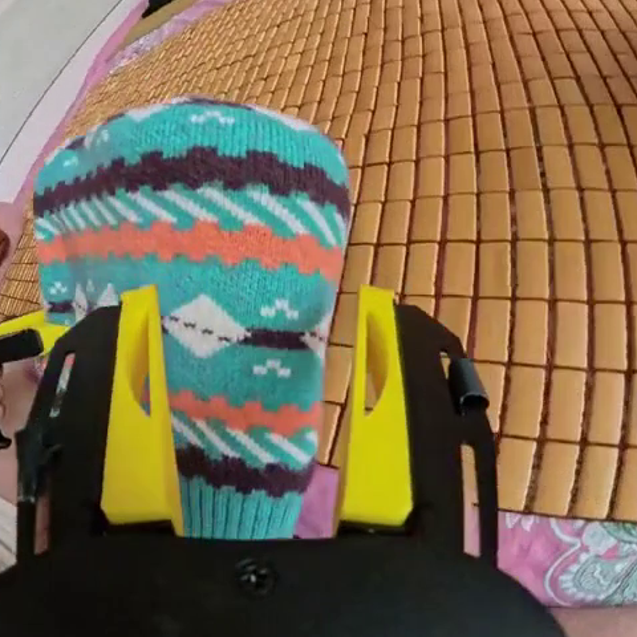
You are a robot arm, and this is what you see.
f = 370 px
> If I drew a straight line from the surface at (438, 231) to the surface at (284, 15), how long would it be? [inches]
Estimated: 21 inches.
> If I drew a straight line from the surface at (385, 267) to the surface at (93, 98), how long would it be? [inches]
Estimated: 44 inches.
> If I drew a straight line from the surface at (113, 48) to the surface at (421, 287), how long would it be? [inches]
Estimated: 59 inches.
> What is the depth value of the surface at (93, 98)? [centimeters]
The surface at (93, 98) sits about 86 centimeters away.
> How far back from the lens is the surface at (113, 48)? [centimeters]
Roughly 103 centimeters from the viewpoint.
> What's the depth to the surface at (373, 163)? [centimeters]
I'd estimate 31 centimeters.
